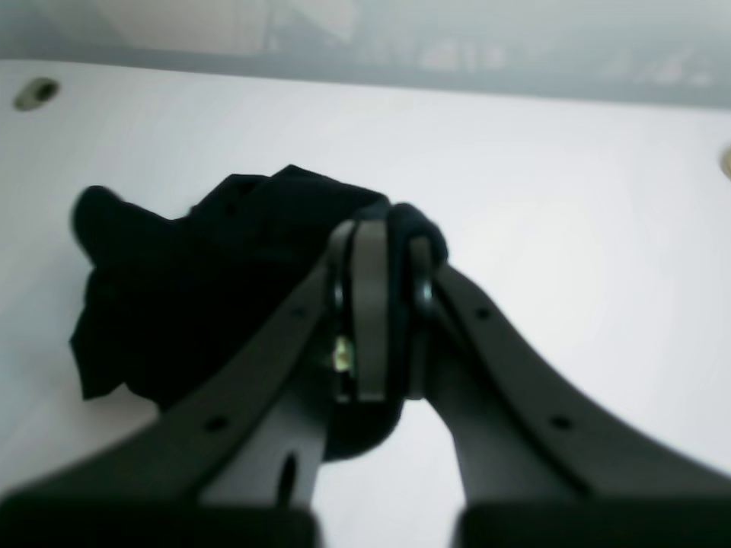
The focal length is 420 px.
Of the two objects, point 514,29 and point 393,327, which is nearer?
point 393,327

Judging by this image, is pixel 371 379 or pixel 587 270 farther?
pixel 587 270

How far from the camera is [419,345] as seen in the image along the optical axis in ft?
0.315

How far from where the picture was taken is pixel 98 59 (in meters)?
0.682

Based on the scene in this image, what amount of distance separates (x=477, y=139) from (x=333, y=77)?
0.763 feet

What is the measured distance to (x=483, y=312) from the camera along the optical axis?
0.084m

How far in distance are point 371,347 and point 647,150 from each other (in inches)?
18.17

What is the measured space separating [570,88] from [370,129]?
9.75 inches

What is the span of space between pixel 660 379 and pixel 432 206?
250 millimetres

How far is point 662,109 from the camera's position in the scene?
441 mm

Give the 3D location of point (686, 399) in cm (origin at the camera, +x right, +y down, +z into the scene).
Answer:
(24.6, 9.6, 30.4)

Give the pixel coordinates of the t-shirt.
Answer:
(206, 297)

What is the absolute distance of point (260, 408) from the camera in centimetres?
6.2

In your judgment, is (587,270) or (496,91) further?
(496,91)

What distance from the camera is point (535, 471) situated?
0.176 feet

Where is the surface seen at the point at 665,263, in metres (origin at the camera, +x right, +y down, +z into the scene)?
(0.270, -0.009, 0.358)

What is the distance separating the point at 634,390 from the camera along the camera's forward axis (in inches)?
12.30

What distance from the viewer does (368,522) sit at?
0.298m
